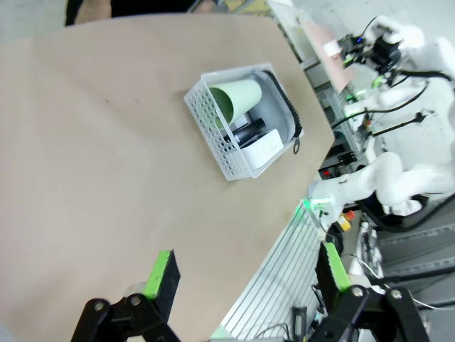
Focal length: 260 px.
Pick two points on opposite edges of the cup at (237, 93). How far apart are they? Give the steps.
Actual size: about 6.8 cm
Edge pixels: (231, 82), (247, 111)
Size in the image = sqrt((247 - 231)^2 + (111 - 82)^2) = 33 px
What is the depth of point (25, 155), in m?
0.269
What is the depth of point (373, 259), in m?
1.153
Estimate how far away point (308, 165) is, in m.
0.804
